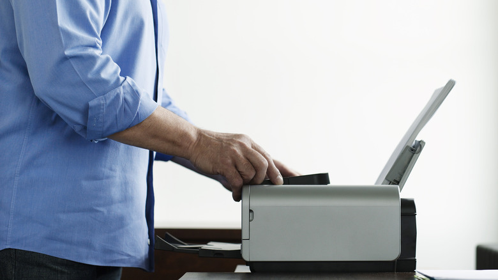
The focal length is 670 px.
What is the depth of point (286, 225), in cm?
123.9
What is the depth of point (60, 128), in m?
1.254
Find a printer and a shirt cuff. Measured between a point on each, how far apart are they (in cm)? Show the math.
Printer: pixel (329, 218), depth: about 123.9 cm
Shirt cuff: pixel (118, 110), depth: about 117.8 cm
Gap in the image plane: about 42.5 cm
Depth gap = 123.9 - 117.8 = 6.1 cm
Straight-line distance = sqrt(gap in the image plane^2 + depth gap^2) = sqrt(42.5^2 + 6.1^2) = 42.9 cm
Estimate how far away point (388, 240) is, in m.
1.239
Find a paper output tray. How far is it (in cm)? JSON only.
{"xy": [198, 248], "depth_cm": 135.6}
